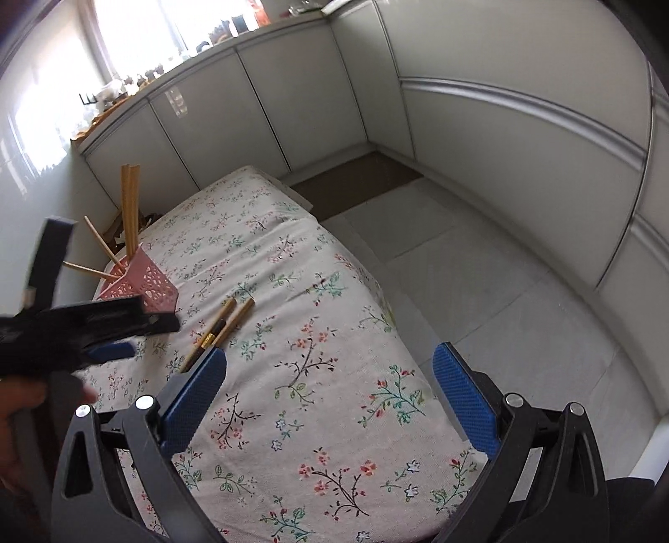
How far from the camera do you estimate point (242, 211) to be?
0.449m

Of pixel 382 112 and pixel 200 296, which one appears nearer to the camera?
pixel 200 296

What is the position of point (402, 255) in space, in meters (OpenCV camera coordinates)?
(0.194, -0.056, 0.676)

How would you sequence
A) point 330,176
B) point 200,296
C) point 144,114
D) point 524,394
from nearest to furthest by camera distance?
1. point 200,296
2. point 524,394
3. point 144,114
4. point 330,176

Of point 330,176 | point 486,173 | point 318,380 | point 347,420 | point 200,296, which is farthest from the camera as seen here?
point 330,176

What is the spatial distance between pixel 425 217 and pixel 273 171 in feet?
2.253

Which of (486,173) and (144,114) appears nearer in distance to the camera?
(486,173)

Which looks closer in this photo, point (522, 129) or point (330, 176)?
point (522, 129)

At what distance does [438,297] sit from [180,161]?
106.0cm

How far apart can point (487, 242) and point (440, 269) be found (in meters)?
0.172

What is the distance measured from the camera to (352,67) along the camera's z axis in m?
0.787

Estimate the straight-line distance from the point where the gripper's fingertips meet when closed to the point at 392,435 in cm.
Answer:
8.2

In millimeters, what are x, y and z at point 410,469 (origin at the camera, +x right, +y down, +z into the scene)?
(51, 123, 124)

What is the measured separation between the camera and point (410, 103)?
0.649 meters

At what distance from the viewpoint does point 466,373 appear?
8.1 cm

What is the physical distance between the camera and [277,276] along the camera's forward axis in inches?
11.48

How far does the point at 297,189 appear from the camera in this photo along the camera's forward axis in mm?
1129

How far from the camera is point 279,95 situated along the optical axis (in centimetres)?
84.2

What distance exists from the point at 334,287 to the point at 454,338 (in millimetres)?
362

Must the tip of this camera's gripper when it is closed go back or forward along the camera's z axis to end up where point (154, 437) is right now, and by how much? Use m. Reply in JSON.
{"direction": "back", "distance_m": 0.080}

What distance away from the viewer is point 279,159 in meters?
1.031

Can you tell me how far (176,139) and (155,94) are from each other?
0.233 m

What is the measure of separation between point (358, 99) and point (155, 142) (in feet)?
2.892

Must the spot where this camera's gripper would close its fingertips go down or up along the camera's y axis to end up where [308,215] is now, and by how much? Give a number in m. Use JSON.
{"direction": "up", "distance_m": 0.136}

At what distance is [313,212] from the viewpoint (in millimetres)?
958

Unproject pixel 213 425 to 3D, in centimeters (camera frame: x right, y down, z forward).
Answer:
(-10.4, 13.3, 18.6)

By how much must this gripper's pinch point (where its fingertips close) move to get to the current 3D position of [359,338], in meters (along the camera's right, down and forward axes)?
(0.023, 0.014, 0.076)
